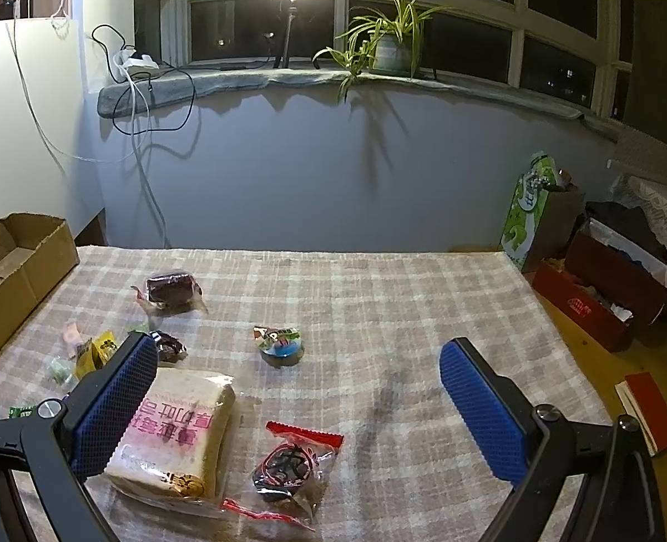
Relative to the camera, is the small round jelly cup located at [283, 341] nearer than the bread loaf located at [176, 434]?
No.

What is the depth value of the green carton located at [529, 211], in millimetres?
781

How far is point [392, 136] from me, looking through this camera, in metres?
0.745

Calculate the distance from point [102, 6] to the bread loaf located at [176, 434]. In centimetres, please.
98.8

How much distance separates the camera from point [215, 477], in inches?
7.2

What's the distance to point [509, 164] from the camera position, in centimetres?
79.8

